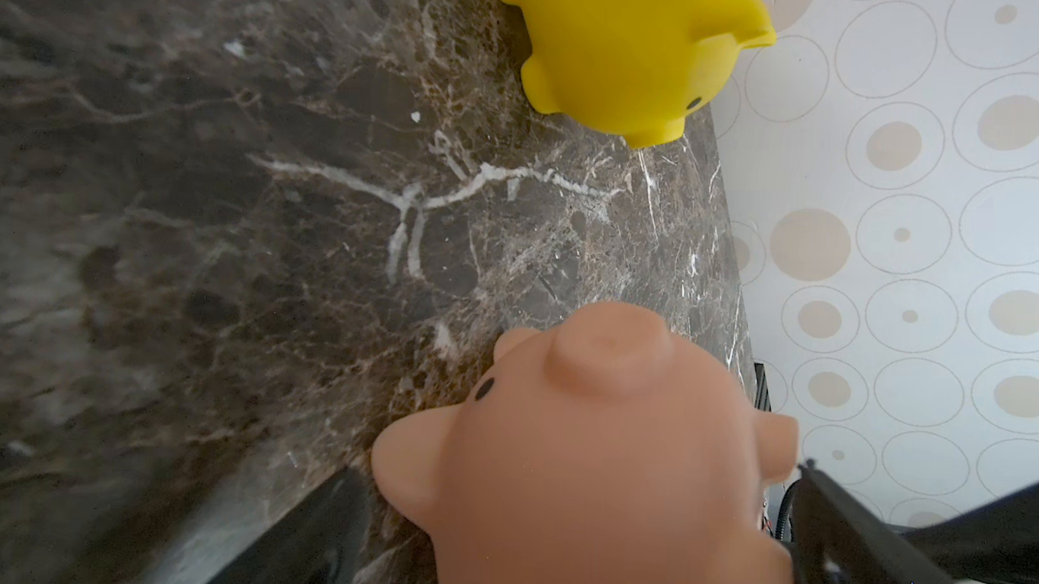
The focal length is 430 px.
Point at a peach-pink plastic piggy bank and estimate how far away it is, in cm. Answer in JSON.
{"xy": [581, 486], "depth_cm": 9.3}
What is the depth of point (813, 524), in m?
0.086
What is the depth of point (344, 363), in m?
0.125
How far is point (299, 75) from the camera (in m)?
0.123
